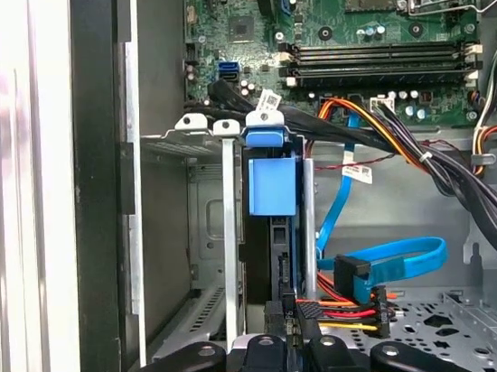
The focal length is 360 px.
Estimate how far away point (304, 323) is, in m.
0.14
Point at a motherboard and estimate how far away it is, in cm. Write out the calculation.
Position in the image: (310, 31)
Endpoints: (187, 43), (478, 43)
Apparent span = 478 - 187 = 291 px
Actual span ≈ 23.8 cm
Depth = focal length · actual span / apparent span = 360 · 23.8 / 291 = 29.4 cm
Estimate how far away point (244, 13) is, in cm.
30.5
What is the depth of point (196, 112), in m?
0.27
